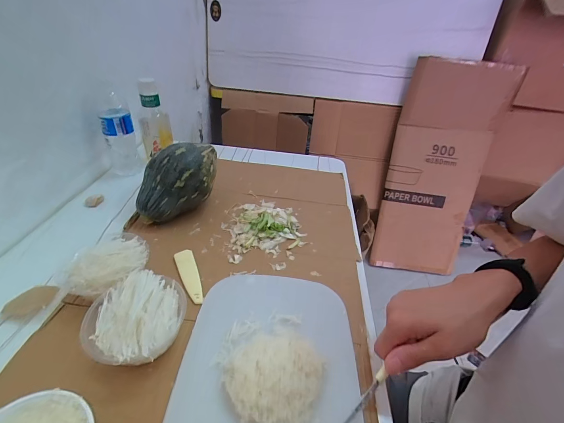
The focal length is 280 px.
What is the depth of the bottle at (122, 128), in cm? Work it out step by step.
Edges: (109, 91), (130, 175)
Physical size ≈ 19.5 cm
Size in the image = sqrt((130 - 109)^2 + (175 - 91)^2) = 87 px
Depth = focal length * physical size / size in the image = 280 * 19.5 / 87 = 62.8 cm
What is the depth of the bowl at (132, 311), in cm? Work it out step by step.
Edges: (83, 317), (184, 317)
Physical size ≈ 12.3 cm
Size in the image = 184 - 83 = 101 px
Depth = focal length * physical size / size in the image = 280 * 12.3 / 101 = 34.1 cm
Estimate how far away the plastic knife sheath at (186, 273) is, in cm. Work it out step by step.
Edges: (181, 250), (199, 305)
Physical size ≈ 9.0 cm
Size in the image = sqrt((199 - 181)^2 + (305 - 250)^2) = 58 px
Depth = focal length * physical size / size in the image = 280 * 9.0 / 58 = 43.4 cm
